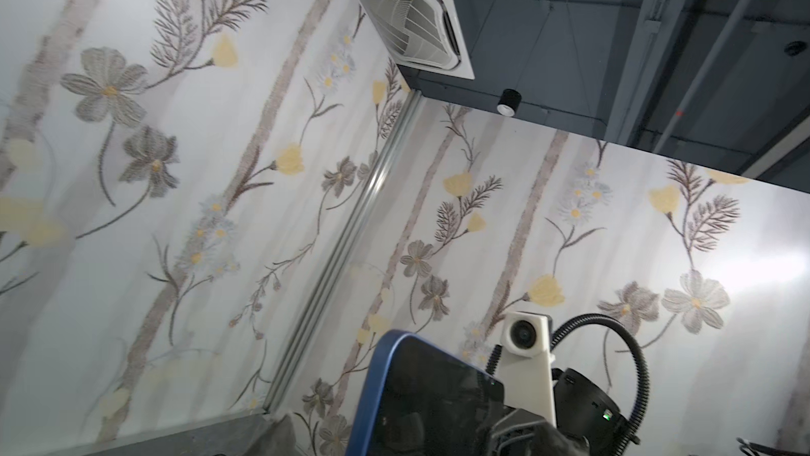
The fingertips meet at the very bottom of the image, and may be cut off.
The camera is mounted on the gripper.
In the wrist cam view, is the phone seen at (419,439) up or down from where the gripper points, and by how much?
Answer:
3.0 cm down
